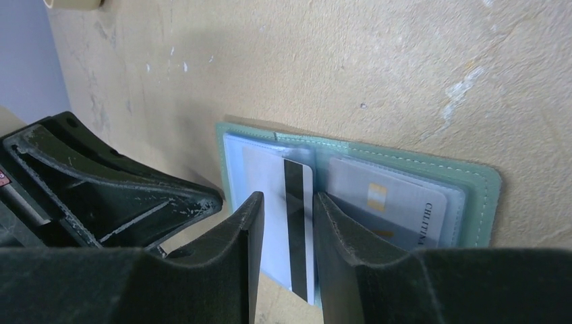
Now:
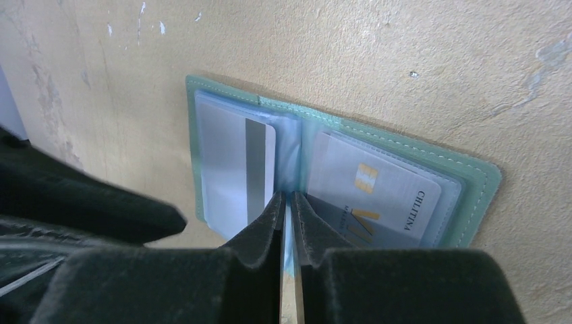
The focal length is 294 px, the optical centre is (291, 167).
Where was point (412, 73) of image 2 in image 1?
[362, 105]
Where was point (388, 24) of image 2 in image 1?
[342, 67]
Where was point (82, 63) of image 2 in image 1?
[127, 94]
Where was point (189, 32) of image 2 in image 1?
[204, 71]
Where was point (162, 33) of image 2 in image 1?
[185, 71]
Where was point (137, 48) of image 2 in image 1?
[167, 83]
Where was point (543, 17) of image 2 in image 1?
[446, 64]
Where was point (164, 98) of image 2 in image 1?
[186, 123]
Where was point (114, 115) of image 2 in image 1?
[148, 136]
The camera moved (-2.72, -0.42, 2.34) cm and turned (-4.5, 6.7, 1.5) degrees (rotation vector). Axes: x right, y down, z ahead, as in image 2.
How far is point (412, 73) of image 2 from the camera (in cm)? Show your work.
Match in image 1: (362, 105)
Lens distortion: small
Without the rotation = (362, 105) rotated by (4.5, -6.7, -1.5) degrees = (326, 81)
Shift in x = 326 - 412 = -86 px
Pixels from centre = 326 - 291 = 35 px
Depth = (focal length × move right - pixels from centre × move ahead) / shift = (294 × (-2.72) - 35 × 2.34) / (-86) = (-799.68 - 81.9) / (-86) = -881.58 / (-86) = 10.3 cm
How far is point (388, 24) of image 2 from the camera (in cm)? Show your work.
Match in image 1: (342, 67)
Lens distortion: small
Without the rotation = (342, 67) rotated by (4.5, -6.7, -1.5) degrees = (305, 41)
Shift in x = 305 - 388 = -83 px
Pixels from centre = 305 - 291 = 14 px
Depth = (focal length × move right - pixels from centre × move ahead) / shift = (294 × (-2.72) - 14 × 2.34) / (-83) = (-799.68 - 32.76) / (-83) = -832.44 / (-83) = 10.0 cm
